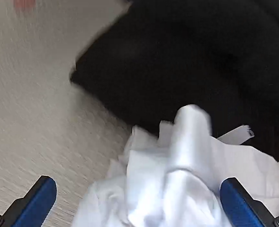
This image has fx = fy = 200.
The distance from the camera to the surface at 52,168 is 5 inches.
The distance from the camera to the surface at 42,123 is 6 inches.
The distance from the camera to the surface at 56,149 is 6 inches.
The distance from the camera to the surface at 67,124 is 6 inches.
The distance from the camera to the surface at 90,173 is 6 inches.
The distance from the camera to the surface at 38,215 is 3 inches.
